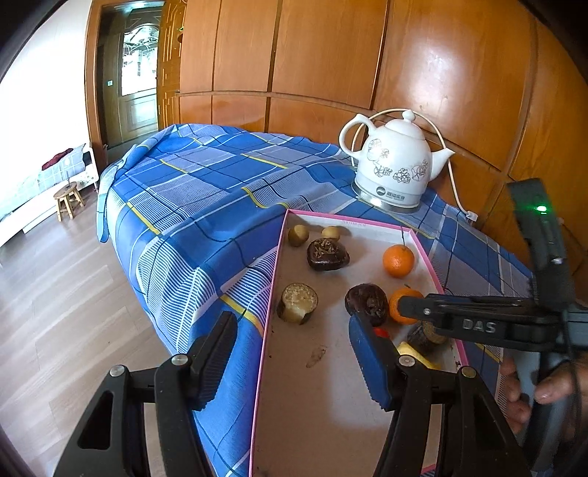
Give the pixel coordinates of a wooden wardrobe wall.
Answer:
[330,55]

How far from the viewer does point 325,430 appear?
0.133 metres

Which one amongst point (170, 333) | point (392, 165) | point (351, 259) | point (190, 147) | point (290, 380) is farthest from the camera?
point (190, 147)

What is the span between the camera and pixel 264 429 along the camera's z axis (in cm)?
13.1

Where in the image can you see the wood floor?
(55, 312)

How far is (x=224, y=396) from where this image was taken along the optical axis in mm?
147

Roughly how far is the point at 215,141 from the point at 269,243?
53.0 centimetres

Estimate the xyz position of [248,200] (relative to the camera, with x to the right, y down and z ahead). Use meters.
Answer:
(-0.069, -0.089, 0.350)

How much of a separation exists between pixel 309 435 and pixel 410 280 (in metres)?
0.218

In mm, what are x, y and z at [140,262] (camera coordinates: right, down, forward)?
(-207, 10, 260)

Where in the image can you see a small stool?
[64,196]

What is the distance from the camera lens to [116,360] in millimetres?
554

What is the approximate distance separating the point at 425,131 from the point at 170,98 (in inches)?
91.37

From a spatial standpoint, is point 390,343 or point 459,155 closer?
point 390,343

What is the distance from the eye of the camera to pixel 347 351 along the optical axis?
187mm

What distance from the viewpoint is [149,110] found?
279.8 cm

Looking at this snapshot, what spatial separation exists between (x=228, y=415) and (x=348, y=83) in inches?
28.45

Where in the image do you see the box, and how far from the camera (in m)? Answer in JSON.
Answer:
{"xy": [330, 391], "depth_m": 0.158}

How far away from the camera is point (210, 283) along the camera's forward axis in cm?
21.2

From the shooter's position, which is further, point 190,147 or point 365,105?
point 190,147

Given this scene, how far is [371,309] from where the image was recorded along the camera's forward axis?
198 mm
